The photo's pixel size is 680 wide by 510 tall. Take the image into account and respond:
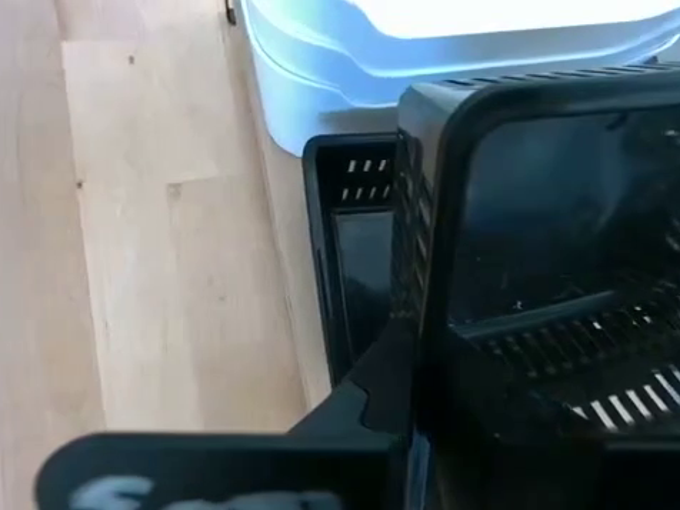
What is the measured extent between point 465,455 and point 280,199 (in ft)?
0.650

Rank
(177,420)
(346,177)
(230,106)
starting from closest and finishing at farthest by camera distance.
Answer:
1. (346,177)
2. (177,420)
3. (230,106)

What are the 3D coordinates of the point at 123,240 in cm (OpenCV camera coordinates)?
(-12.3, -0.8, 27.1)

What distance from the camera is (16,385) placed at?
0.246 metres

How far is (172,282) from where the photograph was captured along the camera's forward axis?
0.889 feet

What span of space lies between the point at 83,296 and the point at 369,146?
0.586 ft

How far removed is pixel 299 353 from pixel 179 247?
0.098m

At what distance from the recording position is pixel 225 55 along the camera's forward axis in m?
0.306

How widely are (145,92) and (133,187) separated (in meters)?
0.062

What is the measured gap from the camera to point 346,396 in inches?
2.65

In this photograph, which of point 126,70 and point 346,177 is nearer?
point 346,177

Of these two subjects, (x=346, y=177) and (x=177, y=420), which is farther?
(x=177, y=420)

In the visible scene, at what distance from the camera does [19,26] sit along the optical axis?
28.2cm

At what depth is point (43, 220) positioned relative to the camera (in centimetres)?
26.5

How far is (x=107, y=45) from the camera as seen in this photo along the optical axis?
0.290 m

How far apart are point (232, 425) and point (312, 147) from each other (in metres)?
0.161

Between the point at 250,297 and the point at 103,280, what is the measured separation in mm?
81

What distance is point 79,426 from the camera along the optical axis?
0.247m

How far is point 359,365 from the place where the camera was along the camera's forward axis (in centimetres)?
7.9

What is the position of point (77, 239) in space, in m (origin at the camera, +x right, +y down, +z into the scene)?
(-0.146, -0.009, 0.267)

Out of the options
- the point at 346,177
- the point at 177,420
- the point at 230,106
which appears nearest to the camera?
the point at 346,177

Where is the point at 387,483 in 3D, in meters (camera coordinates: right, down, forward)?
(0.004, 0.018, 0.035)
